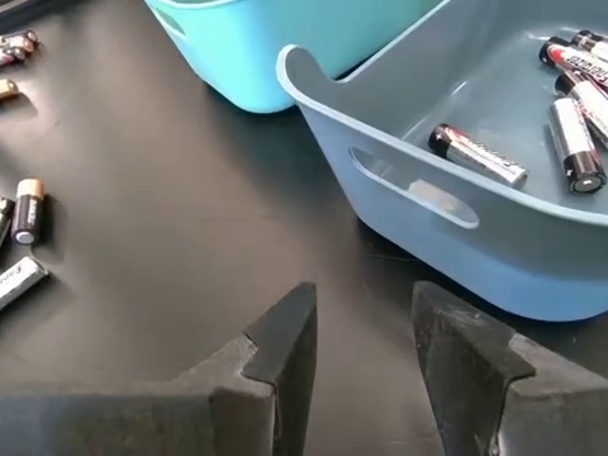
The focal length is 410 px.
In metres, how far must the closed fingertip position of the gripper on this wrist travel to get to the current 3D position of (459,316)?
0.03

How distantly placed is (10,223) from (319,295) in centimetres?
20.9

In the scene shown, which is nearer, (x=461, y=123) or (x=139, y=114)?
(x=461, y=123)

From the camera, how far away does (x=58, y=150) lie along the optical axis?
0.31 m

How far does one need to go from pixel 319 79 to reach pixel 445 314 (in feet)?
0.38

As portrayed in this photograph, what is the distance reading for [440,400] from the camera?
0.274ft

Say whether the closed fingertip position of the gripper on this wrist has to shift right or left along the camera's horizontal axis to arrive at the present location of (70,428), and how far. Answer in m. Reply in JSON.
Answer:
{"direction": "left", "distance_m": 0.035}

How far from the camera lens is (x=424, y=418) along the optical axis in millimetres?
140

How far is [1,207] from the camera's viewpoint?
261 mm

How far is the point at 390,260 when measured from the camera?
181 millimetres

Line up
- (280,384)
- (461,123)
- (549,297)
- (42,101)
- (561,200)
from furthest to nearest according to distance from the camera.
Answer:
1. (42,101)
2. (461,123)
3. (561,200)
4. (549,297)
5. (280,384)

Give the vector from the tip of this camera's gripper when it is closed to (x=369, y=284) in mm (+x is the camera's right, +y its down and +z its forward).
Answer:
(14, 5, 68)

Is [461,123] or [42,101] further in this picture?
[42,101]

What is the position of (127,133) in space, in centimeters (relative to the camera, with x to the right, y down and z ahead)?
(-12.6, -6.7, 29.8)

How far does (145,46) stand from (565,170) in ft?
1.19

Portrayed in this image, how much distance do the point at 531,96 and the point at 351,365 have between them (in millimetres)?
172

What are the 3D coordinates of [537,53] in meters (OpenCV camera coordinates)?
(0.138, -0.103, 0.235)

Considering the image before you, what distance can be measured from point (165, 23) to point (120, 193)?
0.11m

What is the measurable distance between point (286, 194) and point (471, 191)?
128mm

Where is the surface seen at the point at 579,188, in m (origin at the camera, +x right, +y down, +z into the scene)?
(0.120, -0.017, 0.172)

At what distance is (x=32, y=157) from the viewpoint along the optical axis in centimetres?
30.9

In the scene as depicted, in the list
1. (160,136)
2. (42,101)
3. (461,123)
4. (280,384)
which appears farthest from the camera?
(42,101)

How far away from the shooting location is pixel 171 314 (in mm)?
193

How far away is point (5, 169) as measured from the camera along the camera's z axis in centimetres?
30.8

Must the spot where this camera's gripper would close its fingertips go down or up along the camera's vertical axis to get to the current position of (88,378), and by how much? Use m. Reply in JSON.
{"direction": "down", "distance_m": 0.048}

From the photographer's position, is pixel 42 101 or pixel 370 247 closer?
pixel 370 247

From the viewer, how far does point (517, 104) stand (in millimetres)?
215
